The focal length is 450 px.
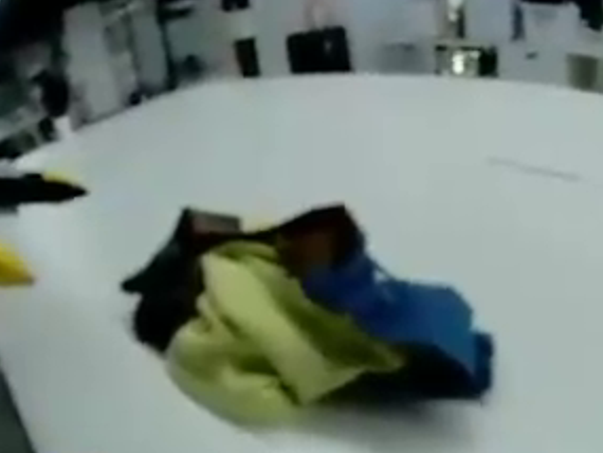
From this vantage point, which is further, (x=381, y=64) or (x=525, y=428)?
(x=381, y=64)

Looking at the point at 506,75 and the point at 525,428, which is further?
the point at 506,75

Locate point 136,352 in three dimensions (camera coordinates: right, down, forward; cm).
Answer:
(-13.1, 9.5, 32.1)

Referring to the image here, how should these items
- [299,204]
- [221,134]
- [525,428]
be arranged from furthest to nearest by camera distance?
[221,134] > [299,204] > [525,428]

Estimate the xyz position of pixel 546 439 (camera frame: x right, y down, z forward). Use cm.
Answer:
(12.7, 11.1, 18.7)

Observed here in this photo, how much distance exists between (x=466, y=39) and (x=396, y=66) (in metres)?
0.684

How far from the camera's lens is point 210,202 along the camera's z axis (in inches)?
22.50

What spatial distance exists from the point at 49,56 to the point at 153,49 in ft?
4.806

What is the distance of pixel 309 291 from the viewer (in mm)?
231

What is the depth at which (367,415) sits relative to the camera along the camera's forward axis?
0.759ft

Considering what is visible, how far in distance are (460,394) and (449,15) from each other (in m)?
2.753

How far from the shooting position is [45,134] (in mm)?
4577

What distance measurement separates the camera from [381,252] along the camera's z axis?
1.263 feet

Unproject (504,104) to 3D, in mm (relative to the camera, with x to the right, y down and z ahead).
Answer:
(413, -263, 832)

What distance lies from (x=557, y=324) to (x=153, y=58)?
6.305 metres

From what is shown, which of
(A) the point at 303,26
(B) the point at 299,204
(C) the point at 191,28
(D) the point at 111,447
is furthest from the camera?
(C) the point at 191,28

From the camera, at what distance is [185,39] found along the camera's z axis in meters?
5.565

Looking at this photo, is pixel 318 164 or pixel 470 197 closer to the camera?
pixel 470 197

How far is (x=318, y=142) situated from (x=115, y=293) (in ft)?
1.431

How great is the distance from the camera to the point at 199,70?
566.0 centimetres

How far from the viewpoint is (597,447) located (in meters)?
0.171

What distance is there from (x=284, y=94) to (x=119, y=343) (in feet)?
3.431

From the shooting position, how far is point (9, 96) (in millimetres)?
4454
